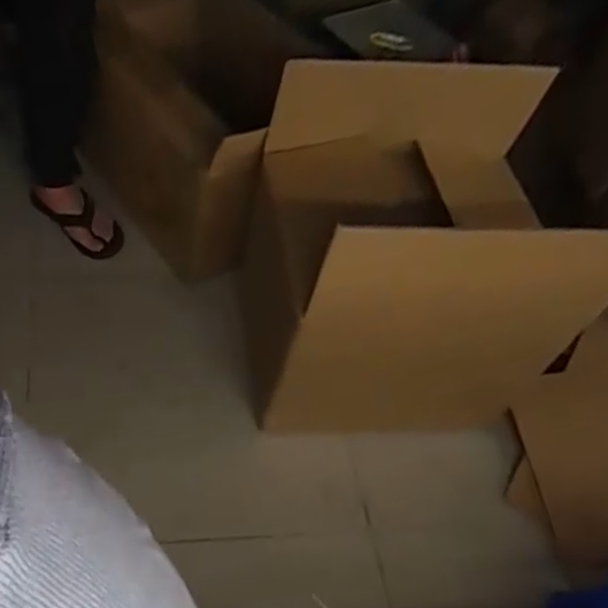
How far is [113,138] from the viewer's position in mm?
1338

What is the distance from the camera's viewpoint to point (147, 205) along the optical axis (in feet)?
4.476

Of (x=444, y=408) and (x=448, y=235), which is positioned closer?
(x=448, y=235)

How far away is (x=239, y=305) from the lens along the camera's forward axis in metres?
1.348

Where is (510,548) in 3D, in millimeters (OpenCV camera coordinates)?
(329, 416, 1215)

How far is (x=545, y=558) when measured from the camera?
1.260 meters

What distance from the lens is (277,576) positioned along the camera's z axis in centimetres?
109.5

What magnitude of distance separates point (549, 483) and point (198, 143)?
890 mm

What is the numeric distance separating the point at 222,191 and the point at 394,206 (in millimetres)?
320

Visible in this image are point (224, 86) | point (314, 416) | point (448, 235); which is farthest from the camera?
point (224, 86)

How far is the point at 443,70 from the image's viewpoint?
3.805 ft

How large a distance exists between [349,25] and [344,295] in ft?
3.007

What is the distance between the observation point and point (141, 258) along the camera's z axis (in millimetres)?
1394

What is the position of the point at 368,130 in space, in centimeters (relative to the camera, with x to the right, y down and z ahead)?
(9.3, -29.6, 123.1)

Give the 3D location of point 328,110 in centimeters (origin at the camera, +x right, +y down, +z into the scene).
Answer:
(2.4, -31.8, 117.3)

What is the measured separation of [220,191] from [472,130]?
450 mm

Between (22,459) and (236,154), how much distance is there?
1078mm

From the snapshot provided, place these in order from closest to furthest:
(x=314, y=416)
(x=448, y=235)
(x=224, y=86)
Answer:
1. (x=448, y=235)
2. (x=314, y=416)
3. (x=224, y=86)

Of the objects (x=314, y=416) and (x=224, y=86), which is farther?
(x=224, y=86)

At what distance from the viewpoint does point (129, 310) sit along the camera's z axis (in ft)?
4.575

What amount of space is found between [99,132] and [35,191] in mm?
196

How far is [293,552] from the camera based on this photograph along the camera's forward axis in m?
1.115
